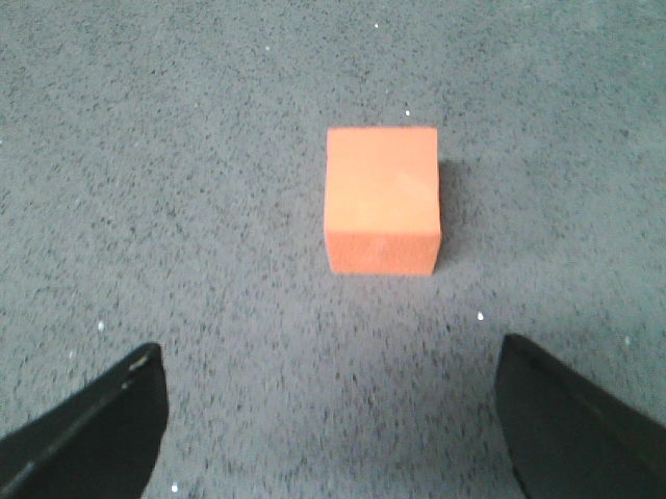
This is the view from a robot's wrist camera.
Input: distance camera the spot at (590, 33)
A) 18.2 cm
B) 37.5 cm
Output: B
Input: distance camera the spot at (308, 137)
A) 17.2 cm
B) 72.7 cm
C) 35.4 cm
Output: C
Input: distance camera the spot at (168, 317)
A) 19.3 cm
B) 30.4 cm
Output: B
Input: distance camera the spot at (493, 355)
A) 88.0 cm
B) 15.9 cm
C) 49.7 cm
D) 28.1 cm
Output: D
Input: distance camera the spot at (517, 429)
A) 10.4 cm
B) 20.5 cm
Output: A
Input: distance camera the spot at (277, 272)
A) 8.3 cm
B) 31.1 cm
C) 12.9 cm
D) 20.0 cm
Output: B
